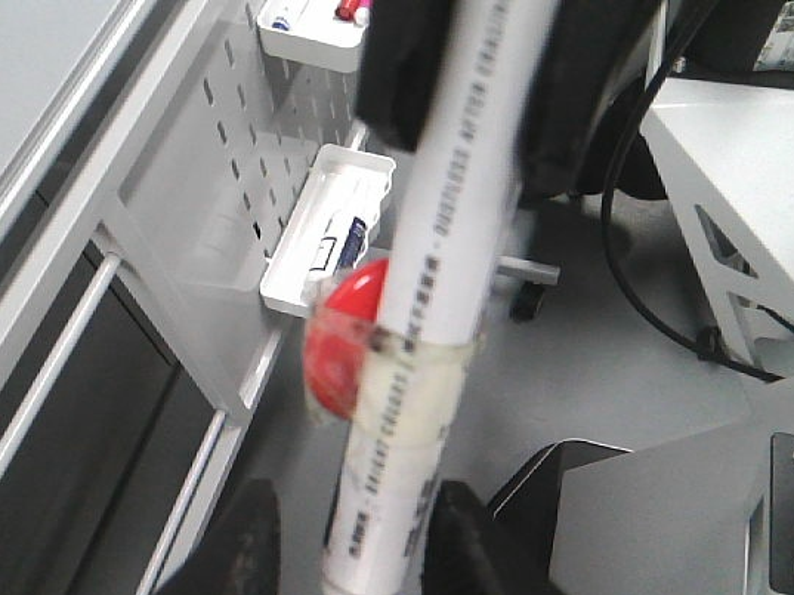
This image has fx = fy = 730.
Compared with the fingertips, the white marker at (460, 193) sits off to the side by 1 centimeter right.
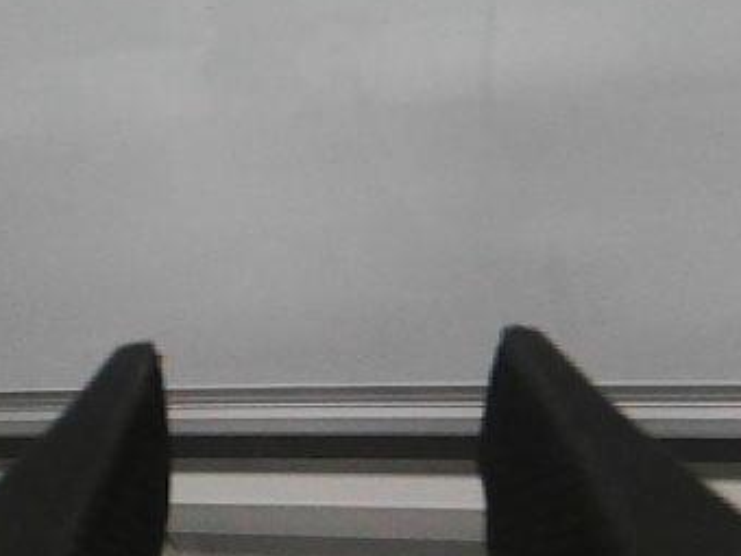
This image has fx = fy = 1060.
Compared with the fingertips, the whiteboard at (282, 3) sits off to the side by 1 centimeter left.
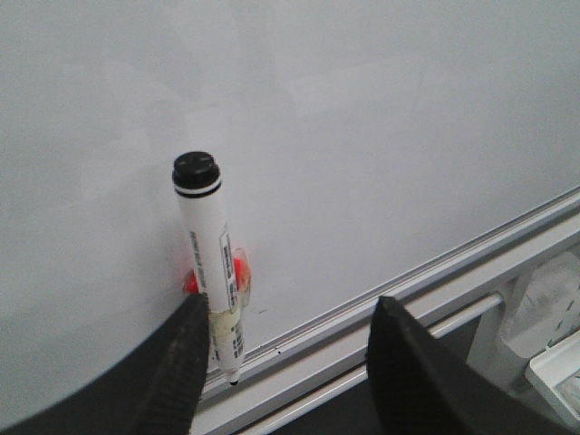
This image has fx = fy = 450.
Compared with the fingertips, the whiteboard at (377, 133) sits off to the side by 4 centimeters right.
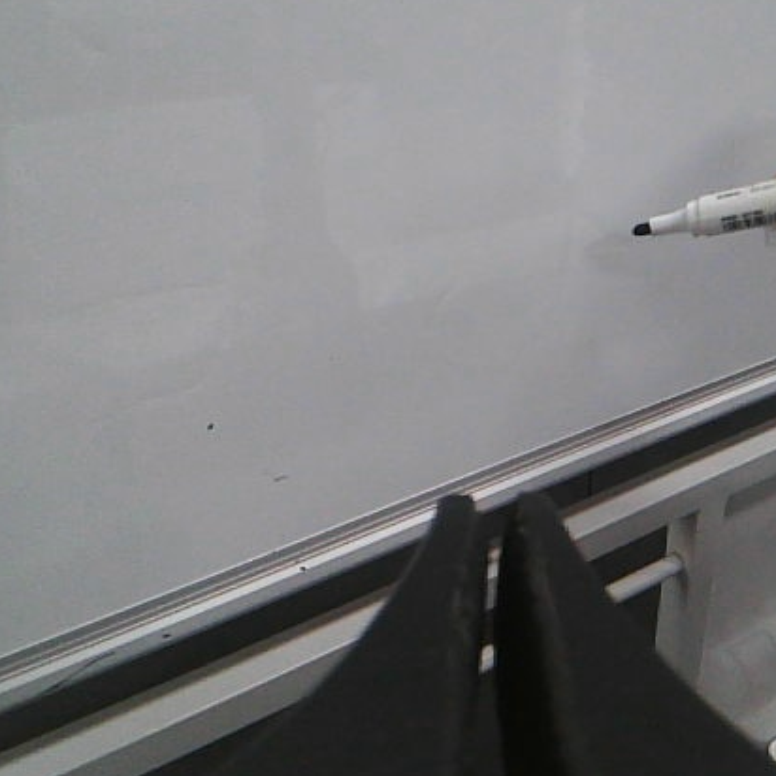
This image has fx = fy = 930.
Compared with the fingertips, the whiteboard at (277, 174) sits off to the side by 6 centimeters left.
